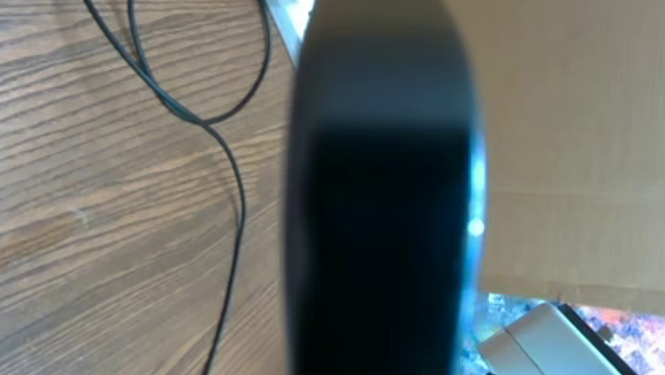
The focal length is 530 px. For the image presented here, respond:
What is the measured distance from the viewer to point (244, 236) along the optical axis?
1.772 ft

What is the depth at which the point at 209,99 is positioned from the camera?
1.607 feet

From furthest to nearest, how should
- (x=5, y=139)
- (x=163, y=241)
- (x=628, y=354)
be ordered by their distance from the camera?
(x=628, y=354) > (x=163, y=241) > (x=5, y=139)

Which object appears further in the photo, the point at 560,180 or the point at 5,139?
the point at 560,180

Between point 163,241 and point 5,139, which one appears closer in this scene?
point 5,139

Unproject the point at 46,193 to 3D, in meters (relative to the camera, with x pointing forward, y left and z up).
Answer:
(0.357, 0.196, -0.004)

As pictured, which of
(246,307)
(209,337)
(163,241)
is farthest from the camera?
(246,307)

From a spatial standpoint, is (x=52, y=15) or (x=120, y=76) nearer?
(x=52, y=15)

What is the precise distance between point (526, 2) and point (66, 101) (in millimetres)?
762

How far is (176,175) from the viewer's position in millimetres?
458

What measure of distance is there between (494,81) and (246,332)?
0.641 metres

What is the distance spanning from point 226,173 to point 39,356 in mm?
229

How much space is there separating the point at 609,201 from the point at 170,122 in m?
0.771

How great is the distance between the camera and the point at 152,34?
1.420 ft

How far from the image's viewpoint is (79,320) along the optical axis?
380 mm

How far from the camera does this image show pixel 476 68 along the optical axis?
94.6cm

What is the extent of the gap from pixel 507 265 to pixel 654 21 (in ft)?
1.584

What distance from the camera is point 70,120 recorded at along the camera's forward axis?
372mm

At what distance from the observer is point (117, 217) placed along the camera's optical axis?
40.6 cm

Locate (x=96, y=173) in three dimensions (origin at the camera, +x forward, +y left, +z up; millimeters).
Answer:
(390, 176, 10)

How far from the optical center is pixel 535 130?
928mm

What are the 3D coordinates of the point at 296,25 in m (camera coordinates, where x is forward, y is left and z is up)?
(0.571, 0.039, 0.174)
